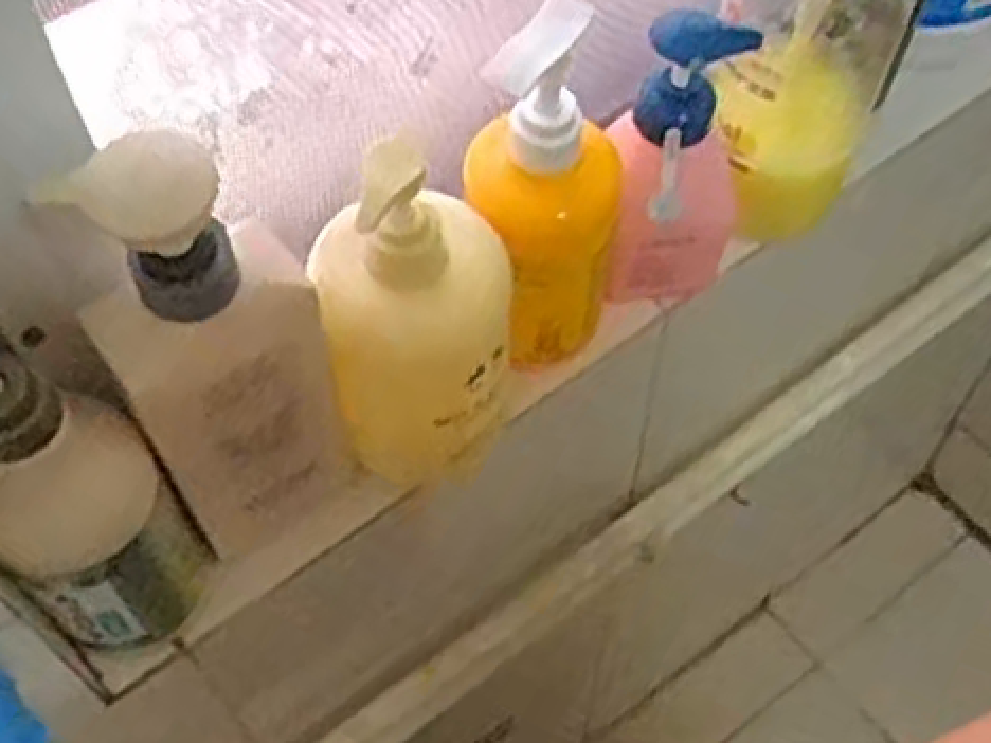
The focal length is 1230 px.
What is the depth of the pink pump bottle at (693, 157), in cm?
60.0
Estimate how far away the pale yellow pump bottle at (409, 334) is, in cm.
52.2
